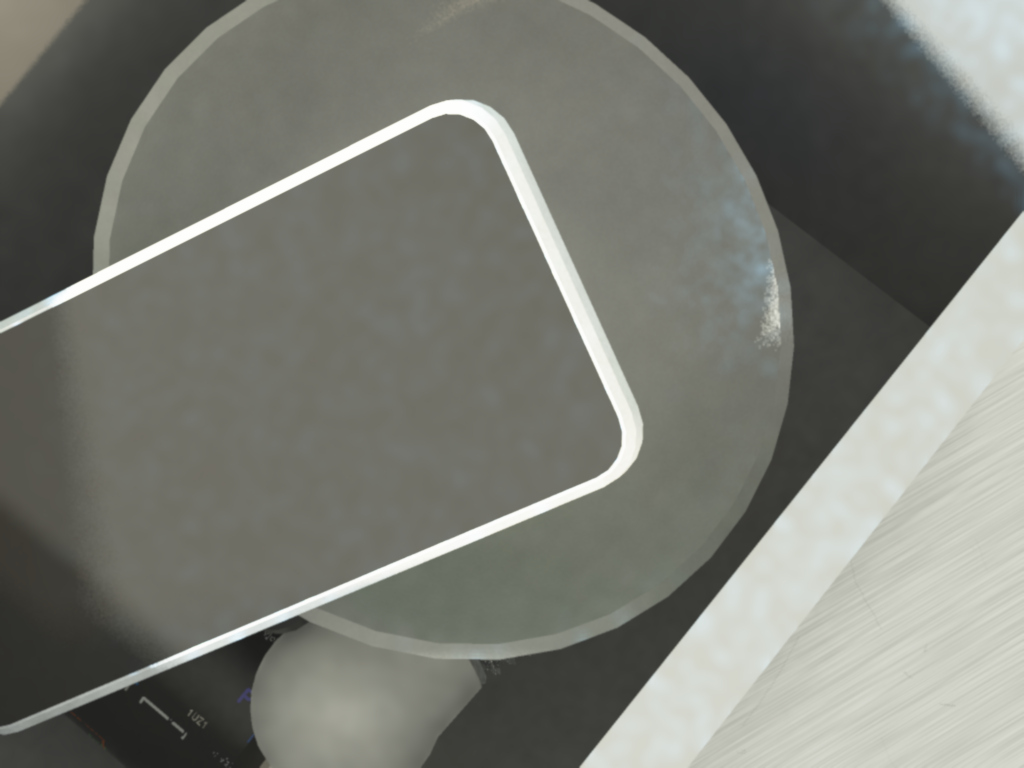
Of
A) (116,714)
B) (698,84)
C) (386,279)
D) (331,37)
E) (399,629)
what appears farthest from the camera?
(698,84)

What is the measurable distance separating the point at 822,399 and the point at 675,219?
0.135m

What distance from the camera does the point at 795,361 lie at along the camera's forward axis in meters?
0.588

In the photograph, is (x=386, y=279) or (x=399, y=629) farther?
(x=399, y=629)

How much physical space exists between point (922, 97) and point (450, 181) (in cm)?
15.8

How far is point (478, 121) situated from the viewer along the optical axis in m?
0.361

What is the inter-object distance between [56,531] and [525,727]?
198 mm

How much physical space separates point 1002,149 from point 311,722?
199 mm

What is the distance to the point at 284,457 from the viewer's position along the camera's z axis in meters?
0.382

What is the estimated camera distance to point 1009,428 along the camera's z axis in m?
0.587

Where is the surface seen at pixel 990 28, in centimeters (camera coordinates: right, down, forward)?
(9.8, -7.3, 43.4)

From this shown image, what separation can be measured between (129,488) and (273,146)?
0.095 meters

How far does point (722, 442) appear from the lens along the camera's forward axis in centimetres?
45.0

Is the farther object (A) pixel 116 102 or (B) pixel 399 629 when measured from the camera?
(A) pixel 116 102

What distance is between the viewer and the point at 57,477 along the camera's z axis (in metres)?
0.396

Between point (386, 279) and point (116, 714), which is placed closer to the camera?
point (386, 279)

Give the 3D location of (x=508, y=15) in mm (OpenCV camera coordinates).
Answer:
(-1, -79, 455)

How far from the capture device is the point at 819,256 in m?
0.596

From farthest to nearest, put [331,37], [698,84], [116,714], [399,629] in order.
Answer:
[698,84]
[116,714]
[331,37]
[399,629]

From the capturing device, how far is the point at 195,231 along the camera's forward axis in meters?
0.380

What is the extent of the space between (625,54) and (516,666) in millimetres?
185

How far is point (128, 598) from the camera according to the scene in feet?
1.299

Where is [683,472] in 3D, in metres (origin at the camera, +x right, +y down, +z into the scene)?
(0.037, 0.019, 0.451)
